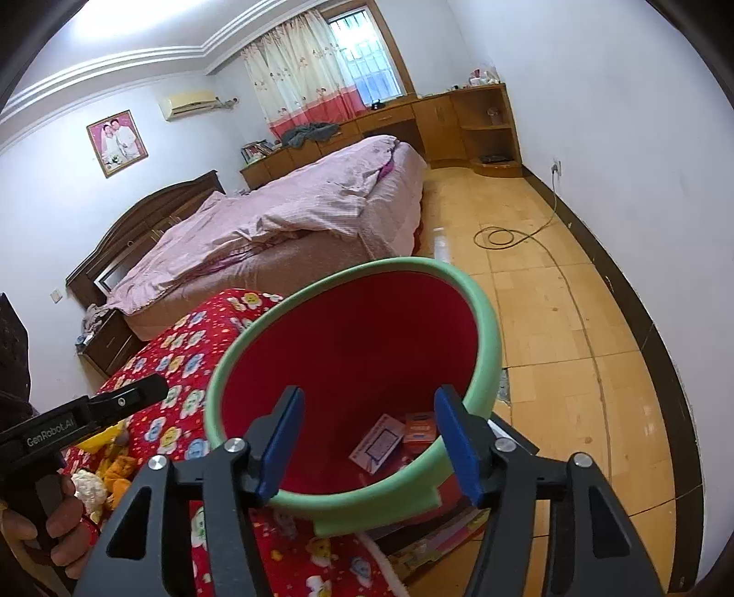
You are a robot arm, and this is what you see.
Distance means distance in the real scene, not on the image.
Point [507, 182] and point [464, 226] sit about 2.7 ft from each other.
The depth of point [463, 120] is 6.3 ft.
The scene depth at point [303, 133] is 8.8 ft.
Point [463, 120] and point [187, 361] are 8.7 ft apart.
